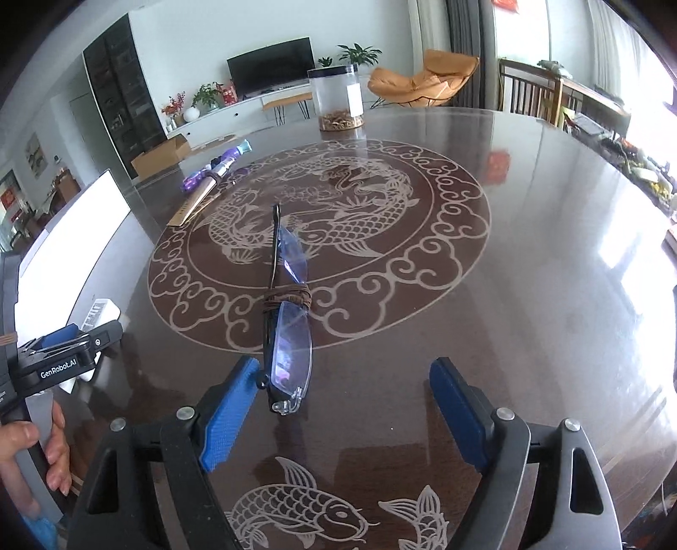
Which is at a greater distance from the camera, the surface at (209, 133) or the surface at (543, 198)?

The surface at (209, 133) is further away.

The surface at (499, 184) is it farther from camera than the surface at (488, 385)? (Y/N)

Y

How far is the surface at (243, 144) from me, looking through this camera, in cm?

Estimated at 34.8 centimeters.

